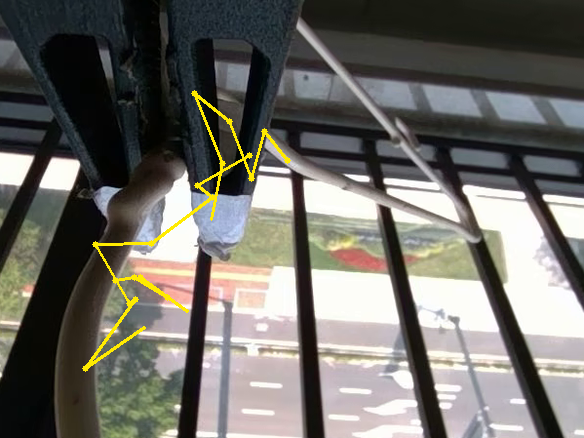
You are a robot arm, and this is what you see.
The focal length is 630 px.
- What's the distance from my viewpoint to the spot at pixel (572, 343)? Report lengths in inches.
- 35.1 inches.
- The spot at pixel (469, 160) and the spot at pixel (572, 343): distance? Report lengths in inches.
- 15.0 inches.
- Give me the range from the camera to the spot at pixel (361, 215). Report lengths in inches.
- 40.0 inches.
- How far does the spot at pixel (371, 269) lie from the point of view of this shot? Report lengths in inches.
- 36.5 inches.
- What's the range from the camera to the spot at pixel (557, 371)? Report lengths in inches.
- 33.4 inches.
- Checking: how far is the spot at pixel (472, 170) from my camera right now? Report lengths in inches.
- 44.8 inches.
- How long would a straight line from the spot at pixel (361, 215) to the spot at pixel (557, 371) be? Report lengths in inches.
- 13.8 inches.
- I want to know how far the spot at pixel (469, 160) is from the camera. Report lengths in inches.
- 45.2 inches.
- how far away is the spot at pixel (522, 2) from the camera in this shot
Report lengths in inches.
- 50.7 inches.
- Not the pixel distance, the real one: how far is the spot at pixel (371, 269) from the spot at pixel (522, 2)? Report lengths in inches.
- 27.8 inches.
